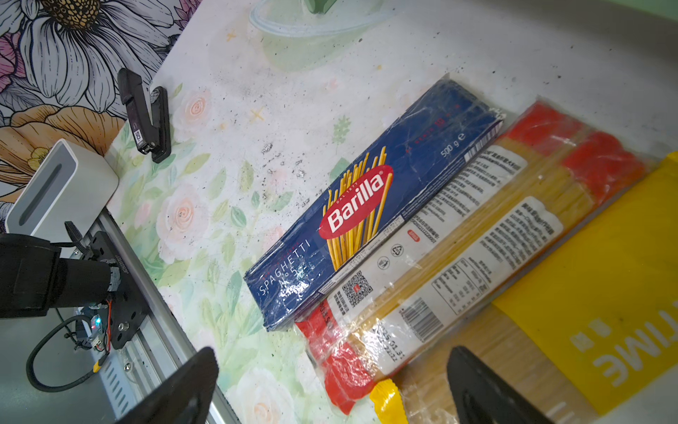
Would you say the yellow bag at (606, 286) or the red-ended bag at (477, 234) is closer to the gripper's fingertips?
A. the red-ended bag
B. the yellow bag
A
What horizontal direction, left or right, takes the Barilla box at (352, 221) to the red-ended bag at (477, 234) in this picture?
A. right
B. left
A
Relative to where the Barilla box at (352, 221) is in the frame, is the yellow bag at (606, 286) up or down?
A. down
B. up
A
